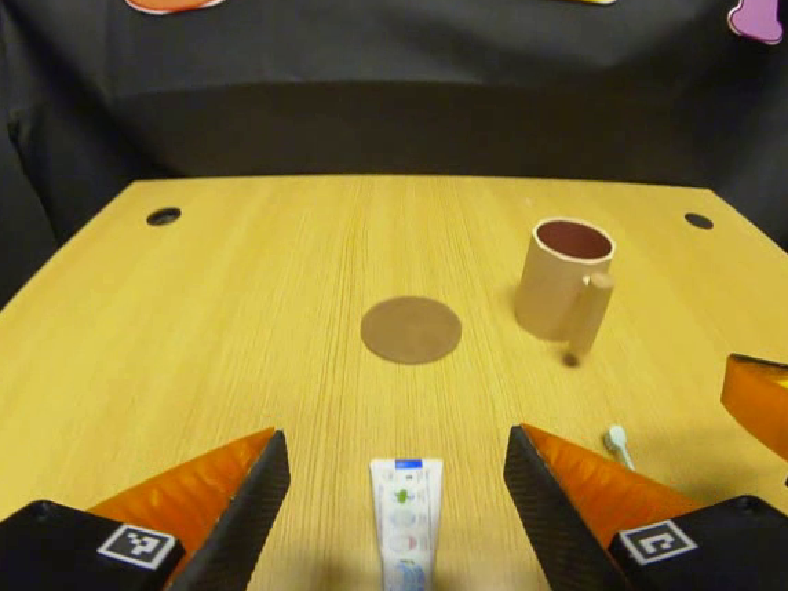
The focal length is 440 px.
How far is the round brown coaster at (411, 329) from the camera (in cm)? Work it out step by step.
True size ≈ 8.9 cm
Edges: (360, 329), (460, 329)
Size in pixels = 460 - 360 = 100 px
Depth = focal length × true size / size in pixels = 440 × 8.9 / 100 = 39.2 cm
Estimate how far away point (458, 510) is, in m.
0.24
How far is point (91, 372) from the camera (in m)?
0.31
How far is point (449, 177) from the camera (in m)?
0.67
